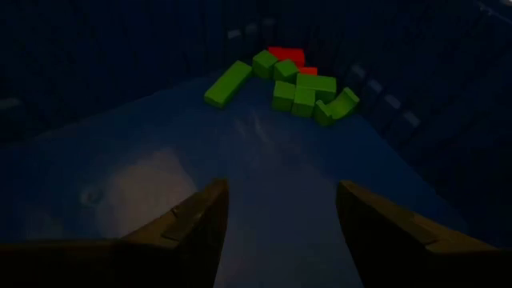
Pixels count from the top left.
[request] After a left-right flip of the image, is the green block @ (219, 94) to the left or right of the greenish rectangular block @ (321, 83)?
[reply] right
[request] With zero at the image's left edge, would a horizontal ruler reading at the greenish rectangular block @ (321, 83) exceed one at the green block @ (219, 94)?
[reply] yes
